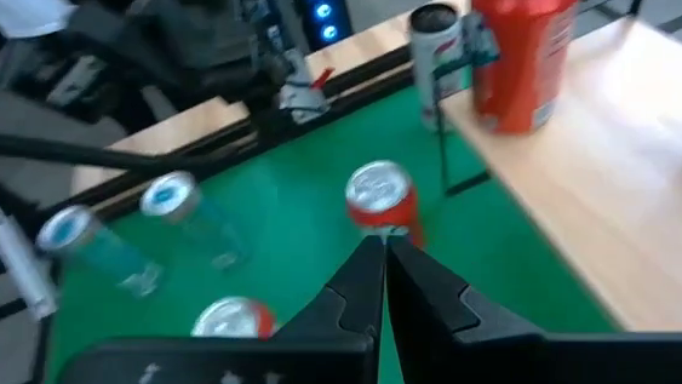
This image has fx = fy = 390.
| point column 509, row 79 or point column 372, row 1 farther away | point column 372, row 1 |
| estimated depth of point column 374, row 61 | 62 cm |
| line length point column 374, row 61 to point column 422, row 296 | 60 cm |
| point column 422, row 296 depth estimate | 7 cm |
